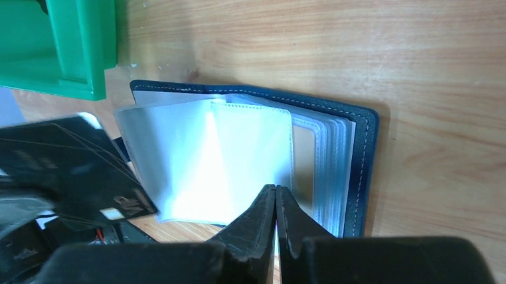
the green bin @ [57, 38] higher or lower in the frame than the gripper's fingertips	higher
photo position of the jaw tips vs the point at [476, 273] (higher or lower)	higher
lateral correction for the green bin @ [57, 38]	left
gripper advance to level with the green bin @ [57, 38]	9.8 cm
